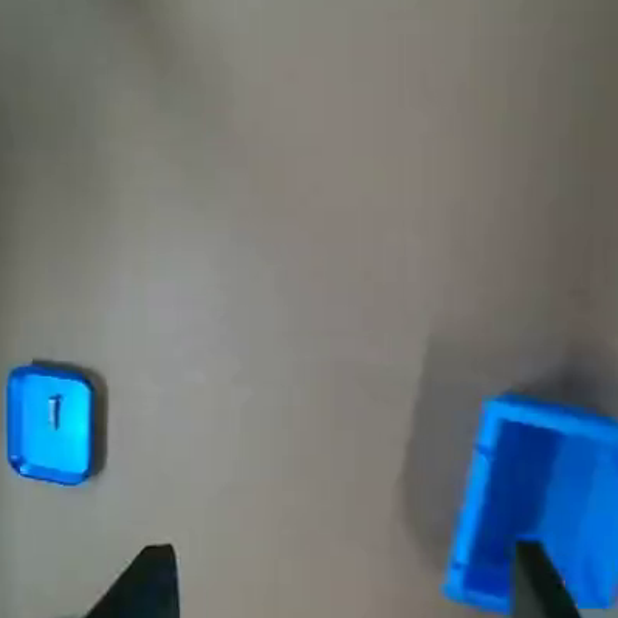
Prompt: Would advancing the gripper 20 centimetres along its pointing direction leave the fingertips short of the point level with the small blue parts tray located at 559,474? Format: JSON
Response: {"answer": true}

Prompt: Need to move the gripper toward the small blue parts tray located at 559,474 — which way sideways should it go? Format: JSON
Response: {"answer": "right"}

